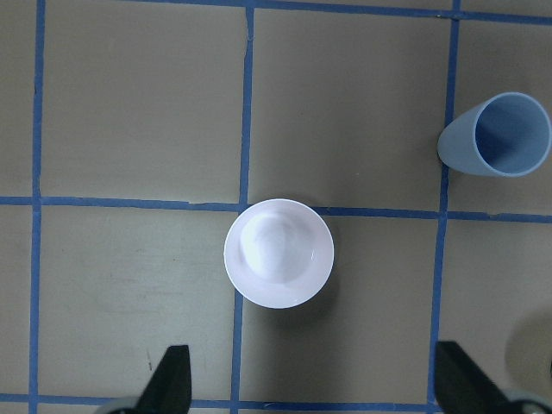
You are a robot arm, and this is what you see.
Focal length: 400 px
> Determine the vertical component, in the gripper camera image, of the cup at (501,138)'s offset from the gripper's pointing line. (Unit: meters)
Up 0.102 metres.
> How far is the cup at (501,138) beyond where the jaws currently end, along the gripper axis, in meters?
About 0.295 metres.
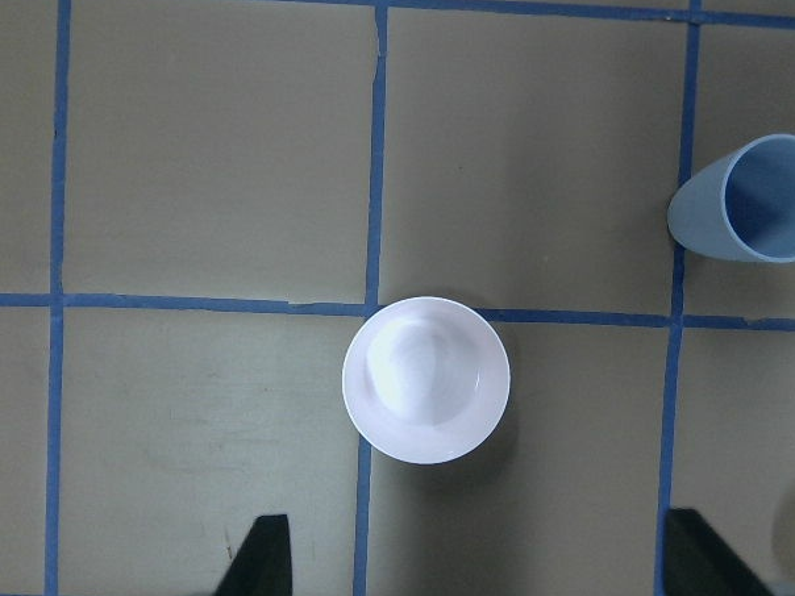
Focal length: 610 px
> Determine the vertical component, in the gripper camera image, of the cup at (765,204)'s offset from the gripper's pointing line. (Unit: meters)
Up 0.099 metres.
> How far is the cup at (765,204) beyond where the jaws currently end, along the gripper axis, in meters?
About 0.295 metres.
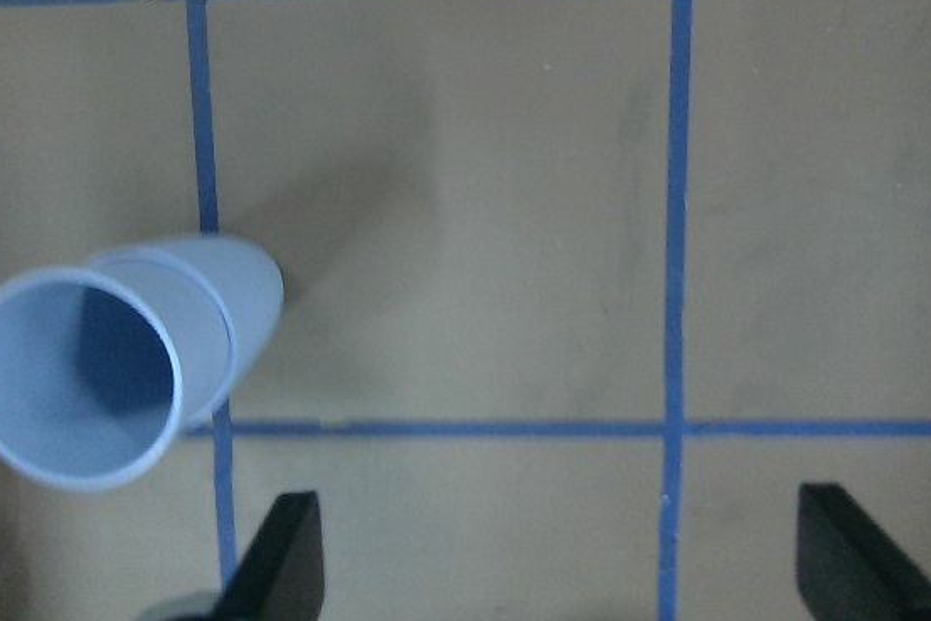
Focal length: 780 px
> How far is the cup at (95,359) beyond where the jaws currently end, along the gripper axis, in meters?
About 0.176 metres.
